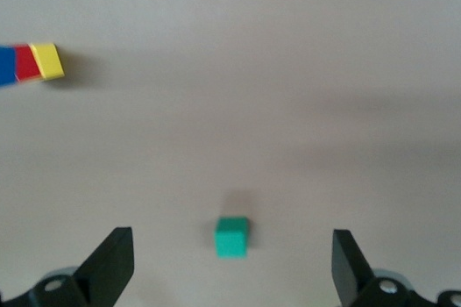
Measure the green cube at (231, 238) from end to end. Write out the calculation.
True span ≈ 6.5 cm
Edges: (231, 217), (231, 257)
Apparent span = 257 - 217 = 40 px
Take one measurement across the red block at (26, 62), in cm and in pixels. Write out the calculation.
True span ≈ 5.0 cm
Edges: (23, 44), (29, 79)
Apparent span = √((29 - 23)² + (79 - 44)²) = 36 px
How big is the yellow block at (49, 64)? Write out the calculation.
True span ≈ 5.4 cm
Edges: (41, 43), (55, 77)
Apparent span = √((55 - 41)² + (77 - 43)²) = 37 px
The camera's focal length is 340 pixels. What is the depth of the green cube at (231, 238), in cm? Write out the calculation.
Depth = focal length · true span / apparent span = 340 · 6.5 / 40 = 55.2 cm
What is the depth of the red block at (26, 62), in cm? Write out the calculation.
Depth = focal length · true span / apparent span = 340 · 5.0 / 36 = 47.2 cm
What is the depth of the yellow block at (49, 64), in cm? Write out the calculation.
Depth = focal length · true span / apparent span = 340 · 5.4 / 37 = 49.6 cm
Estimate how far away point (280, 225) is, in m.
0.60
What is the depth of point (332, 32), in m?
0.51
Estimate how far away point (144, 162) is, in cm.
58.3
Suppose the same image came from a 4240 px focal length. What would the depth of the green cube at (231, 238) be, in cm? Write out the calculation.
Depth = focal length · true span / apparent span = 4240 · 6.5 / 40 = 689.0 cm
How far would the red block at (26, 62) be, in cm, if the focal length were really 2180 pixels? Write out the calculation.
Depth = focal length · true span / apparent span = 2180 · 5.0 / 36 = 302.8 cm
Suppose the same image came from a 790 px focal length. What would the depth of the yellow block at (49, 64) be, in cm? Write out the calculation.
Depth = focal length · true span / apparent span = 790 · 5.4 / 37 = 115.3 cm
